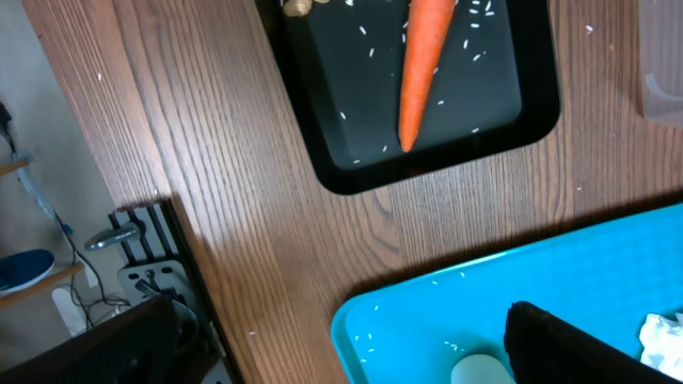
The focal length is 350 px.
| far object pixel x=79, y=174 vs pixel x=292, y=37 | pixel x=79, y=174 |
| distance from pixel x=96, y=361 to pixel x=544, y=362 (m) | 0.095 |
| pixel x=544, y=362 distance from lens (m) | 0.079 |
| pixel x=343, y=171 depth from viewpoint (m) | 0.305 |
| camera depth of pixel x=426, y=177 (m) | 0.310 |
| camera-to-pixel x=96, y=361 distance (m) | 0.065 |
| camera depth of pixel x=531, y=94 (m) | 0.268 |
